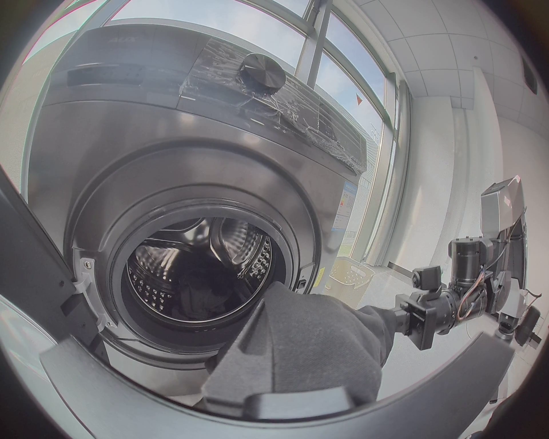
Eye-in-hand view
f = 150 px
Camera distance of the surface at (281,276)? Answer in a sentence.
The depth is 11.8 inches.
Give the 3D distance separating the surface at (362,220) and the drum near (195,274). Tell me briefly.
Somewhere around 76.1 inches.
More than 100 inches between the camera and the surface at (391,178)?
No.
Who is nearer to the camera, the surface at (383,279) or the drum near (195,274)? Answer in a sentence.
The drum near (195,274) is in front.
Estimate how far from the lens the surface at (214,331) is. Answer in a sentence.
The surface at (214,331) sits about 11.4 inches away.
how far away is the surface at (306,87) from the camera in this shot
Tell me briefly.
7.5 inches or so.
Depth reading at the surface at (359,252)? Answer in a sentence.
The surface at (359,252) sits about 69.7 inches away.
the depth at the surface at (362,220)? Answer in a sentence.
I'd estimate 68.9 inches.
